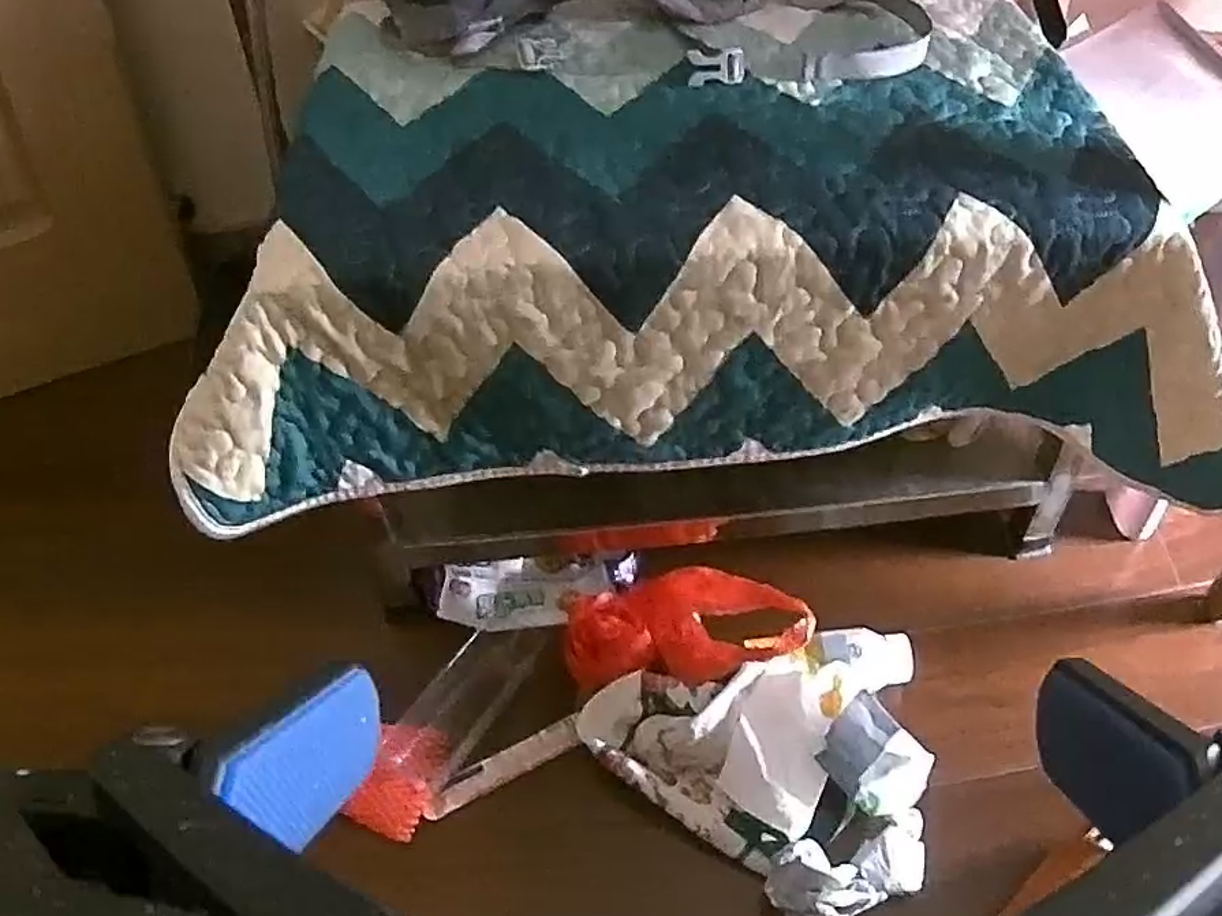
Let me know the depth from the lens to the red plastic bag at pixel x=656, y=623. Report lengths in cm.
~81.6 cm
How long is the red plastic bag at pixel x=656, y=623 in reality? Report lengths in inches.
~7.5 in
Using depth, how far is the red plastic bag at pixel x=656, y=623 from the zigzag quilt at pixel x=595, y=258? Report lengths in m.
~0.342 m
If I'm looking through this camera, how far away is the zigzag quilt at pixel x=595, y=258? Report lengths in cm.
~59.0 cm
